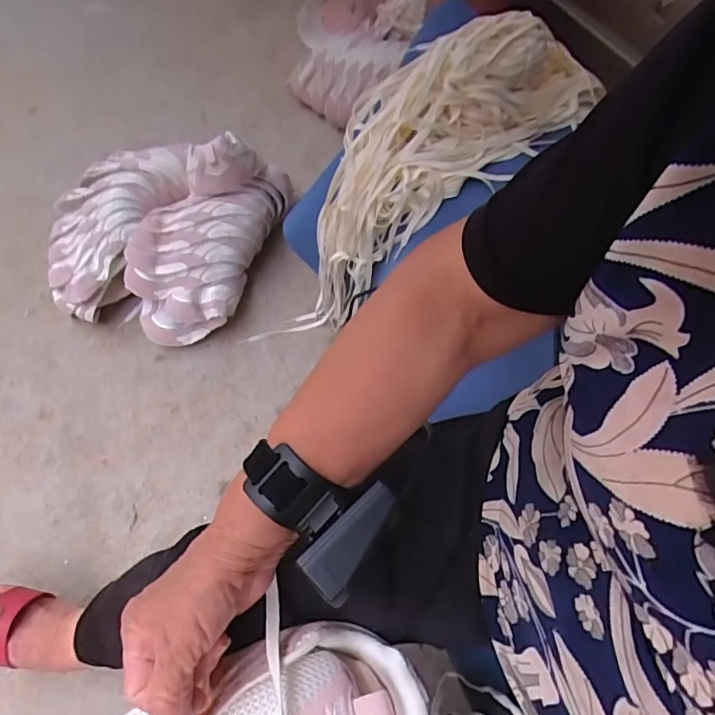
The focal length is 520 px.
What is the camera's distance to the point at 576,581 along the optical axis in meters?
0.28

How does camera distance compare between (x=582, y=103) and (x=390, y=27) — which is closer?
(x=582, y=103)

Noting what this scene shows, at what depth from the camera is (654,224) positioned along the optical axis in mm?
194

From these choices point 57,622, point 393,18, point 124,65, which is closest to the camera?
point 57,622

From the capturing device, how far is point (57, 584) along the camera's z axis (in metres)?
0.74

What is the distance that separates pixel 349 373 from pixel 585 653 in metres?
0.19

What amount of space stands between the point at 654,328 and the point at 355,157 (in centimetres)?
55.7

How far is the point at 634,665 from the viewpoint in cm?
25.0

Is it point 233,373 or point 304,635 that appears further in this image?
point 233,373

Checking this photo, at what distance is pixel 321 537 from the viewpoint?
296 millimetres

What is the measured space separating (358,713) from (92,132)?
136.1cm

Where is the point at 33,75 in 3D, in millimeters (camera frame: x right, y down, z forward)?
(-731, -635, 1169)

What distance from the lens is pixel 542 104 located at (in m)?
0.64

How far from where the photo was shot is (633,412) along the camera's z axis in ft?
0.74

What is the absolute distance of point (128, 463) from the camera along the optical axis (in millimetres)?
818

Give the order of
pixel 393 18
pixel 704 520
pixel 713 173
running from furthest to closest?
pixel 393 18, pixel 704 520, pixel 713 173

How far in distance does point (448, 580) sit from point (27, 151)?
4.497 ft

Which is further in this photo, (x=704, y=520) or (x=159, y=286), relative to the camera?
(x=159, y=286)

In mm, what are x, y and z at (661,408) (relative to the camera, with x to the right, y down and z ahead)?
(126, 21, 216)

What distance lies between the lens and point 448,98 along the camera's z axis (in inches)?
24.03

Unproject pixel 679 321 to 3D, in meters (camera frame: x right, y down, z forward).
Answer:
(0.127, -0.014, 0.205)

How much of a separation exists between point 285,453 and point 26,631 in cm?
52.7

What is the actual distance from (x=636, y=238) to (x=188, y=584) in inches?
10.81
